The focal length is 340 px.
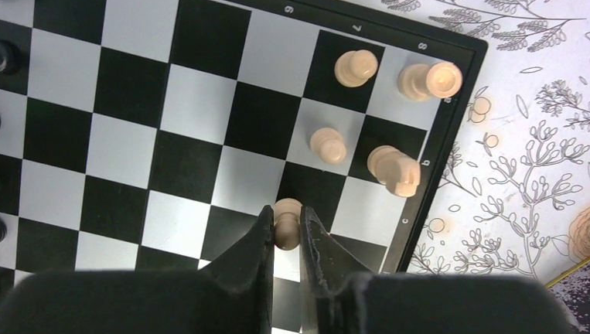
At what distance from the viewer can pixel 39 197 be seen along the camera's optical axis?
16.8cm

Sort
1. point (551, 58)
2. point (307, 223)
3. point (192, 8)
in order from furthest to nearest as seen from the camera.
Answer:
point (551, 58) → point (192, 8) → point (307, 223)

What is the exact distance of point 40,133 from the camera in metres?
0.16

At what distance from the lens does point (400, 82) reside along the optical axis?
0.511 ft

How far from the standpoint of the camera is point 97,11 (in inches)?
5.92

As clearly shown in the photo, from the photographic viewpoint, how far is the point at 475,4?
167mm

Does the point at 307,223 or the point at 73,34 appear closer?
the point at 307,223

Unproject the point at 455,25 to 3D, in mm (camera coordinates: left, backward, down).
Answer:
(-81, -169, -71)

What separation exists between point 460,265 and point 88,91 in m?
0.22

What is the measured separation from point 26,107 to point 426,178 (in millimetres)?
199

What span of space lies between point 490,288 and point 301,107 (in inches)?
5.33

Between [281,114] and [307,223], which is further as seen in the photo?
[281,114]

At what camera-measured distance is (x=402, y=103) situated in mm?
161

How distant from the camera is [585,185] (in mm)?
187

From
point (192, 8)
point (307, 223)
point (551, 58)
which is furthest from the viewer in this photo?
point (551, 58)

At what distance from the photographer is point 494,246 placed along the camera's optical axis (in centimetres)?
19.5

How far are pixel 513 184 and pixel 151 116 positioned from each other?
0.20 m

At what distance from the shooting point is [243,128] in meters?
0.16

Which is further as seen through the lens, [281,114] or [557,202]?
[557,202]

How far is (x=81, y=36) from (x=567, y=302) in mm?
286

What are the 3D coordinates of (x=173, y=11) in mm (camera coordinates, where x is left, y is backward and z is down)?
(55, -151, -70)

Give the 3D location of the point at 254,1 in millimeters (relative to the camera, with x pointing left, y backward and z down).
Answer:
(18, -151, -74)

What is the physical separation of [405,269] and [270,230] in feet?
0.34
